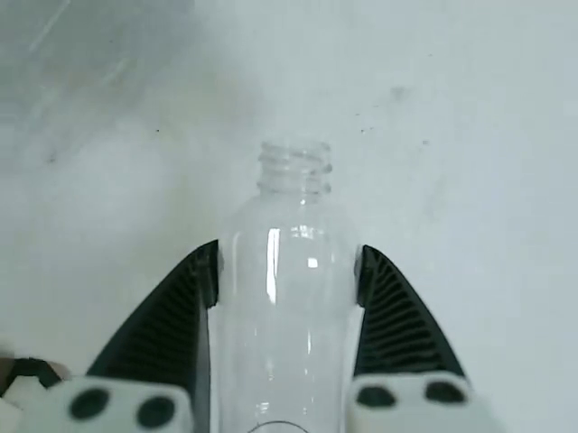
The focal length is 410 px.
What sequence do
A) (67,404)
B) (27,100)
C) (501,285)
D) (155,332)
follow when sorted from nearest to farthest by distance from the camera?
(67,404)
(155,332)
(27,100)
(501,285)

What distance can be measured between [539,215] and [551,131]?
4.2cm

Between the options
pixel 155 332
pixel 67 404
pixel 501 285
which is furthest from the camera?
pixel 501 285

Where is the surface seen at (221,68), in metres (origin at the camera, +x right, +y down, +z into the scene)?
(-0.031, -0.062, 0.169)

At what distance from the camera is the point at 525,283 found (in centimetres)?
21.8

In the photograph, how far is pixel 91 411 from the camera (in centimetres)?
7.1

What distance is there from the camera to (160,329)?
0.095 m

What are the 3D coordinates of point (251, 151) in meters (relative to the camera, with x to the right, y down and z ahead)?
(-0.020, -0.029, 0.181)

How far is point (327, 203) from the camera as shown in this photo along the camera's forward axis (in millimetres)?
192

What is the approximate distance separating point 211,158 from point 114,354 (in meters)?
0.109

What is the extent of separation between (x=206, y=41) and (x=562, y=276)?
21.3cm

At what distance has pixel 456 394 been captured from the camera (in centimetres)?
7.5

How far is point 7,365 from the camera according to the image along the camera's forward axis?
0.204m

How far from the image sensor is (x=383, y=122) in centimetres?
18.2

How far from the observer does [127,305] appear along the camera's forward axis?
0.657ft

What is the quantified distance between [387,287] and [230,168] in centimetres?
9.7

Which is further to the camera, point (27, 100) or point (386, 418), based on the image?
point (27, 100)

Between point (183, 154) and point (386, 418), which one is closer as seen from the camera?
point (386, 418)

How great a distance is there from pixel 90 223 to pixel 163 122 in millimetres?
57

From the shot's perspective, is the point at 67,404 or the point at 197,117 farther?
the point at 197,117

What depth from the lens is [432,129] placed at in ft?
0.607

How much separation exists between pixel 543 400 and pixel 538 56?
0.659ft

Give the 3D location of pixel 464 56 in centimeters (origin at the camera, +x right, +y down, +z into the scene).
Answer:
(7.2, -6.9, 17.7)
